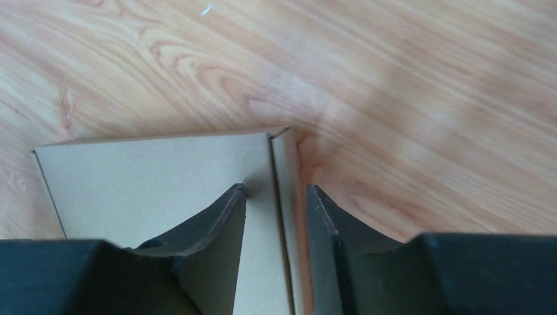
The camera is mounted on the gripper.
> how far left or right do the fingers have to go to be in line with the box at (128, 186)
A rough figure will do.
I'd say 9 centimeters to the left.
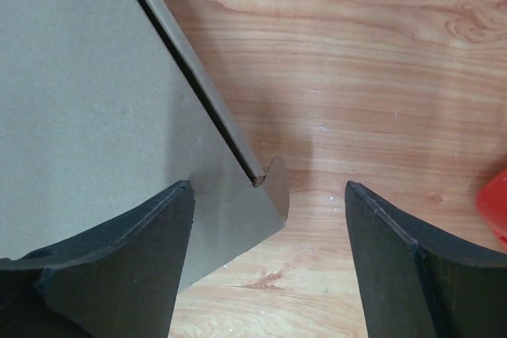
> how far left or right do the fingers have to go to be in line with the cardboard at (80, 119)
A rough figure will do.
I'd say 7 centimeters to the left.
